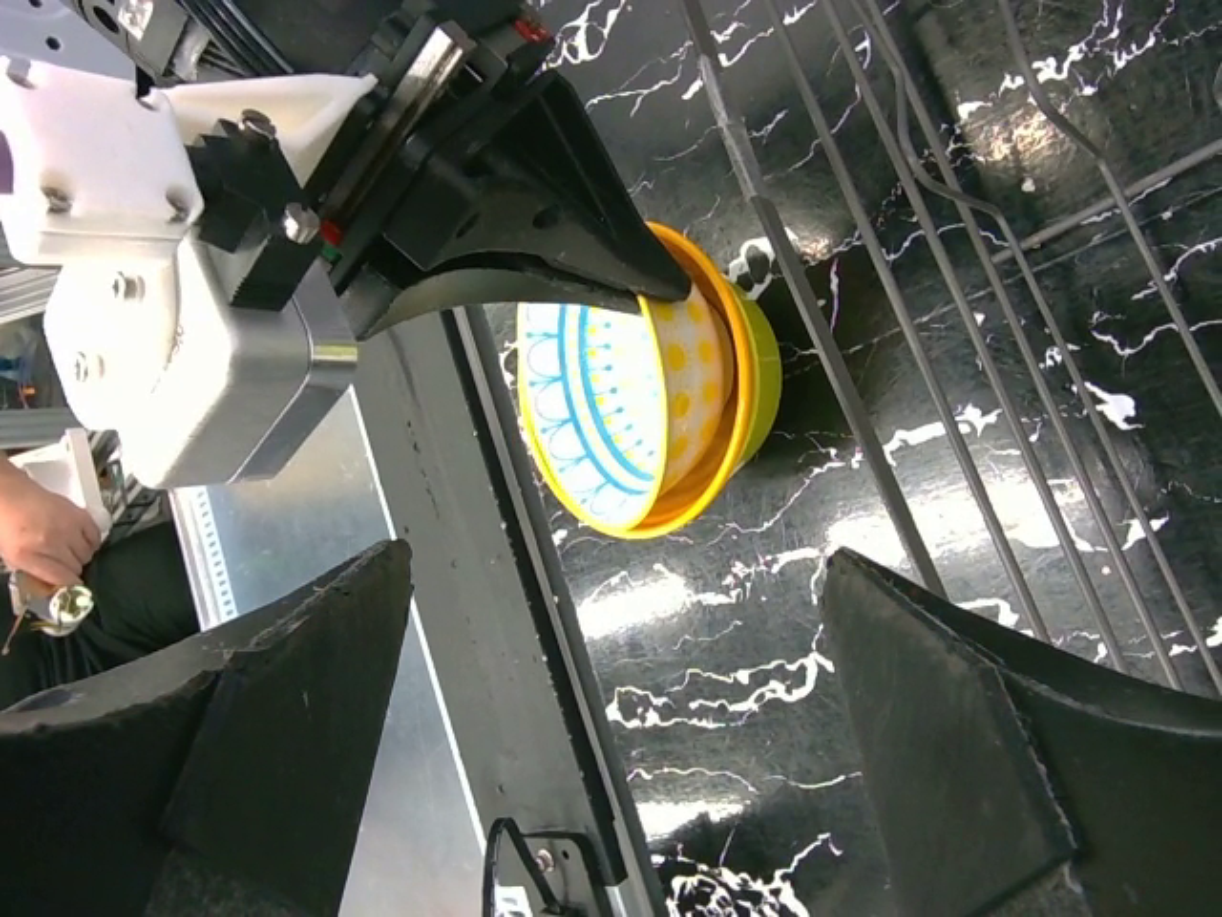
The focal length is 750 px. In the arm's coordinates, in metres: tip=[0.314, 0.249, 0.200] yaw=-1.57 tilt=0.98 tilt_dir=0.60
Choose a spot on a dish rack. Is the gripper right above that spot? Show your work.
Dish rack: at (923, 182)
Going straight down, the gripper lands at: (924, 471)
Gap right in the picture ≈ -0.003 m
Gap up in the picture ≈ 0.111 m
Picture right, in the arm's axes = (cos(yaw), sin(yaw)) = (cos(-1.57), sin(-1.57)) = (0.001, -1.000)
Picture up, in the arm's axes = (-sin(yaw), cos(yaw)) = (1.000, 0.001)
Move = gap right × picture right + gap up × picture up = -0.003 × (0.001, -1.000) + 0.111 × (1.000, 0.001) = (0.111, 0.003) m
New position = tip + move = (0.314, 0.249) + (0.111, 0.003) = (0.425, 0.252) m
Length of the move = √(0.111² + 0.003²) = 0.111 m
Lined up (within 0.02 m)? 0.111 ≥ 0.02, so no
